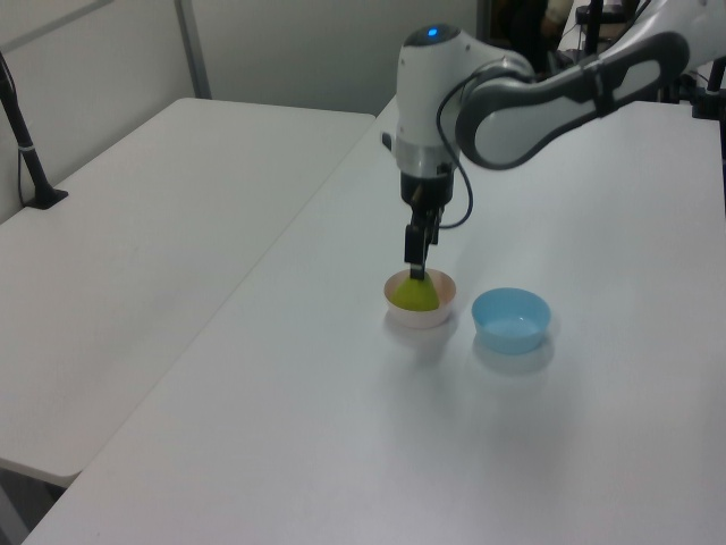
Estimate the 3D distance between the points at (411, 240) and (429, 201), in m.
0.06
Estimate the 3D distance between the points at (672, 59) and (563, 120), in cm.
12.6
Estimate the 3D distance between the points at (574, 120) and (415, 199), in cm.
25.1
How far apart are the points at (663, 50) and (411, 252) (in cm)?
41.3
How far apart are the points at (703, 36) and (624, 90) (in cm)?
10.0
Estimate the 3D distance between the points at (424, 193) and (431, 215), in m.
0.05
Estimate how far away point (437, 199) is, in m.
0.95
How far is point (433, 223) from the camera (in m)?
0.98
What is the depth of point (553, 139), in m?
0.79
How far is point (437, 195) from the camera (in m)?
0.94
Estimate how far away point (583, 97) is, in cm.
75.9
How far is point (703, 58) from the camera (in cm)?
76.8
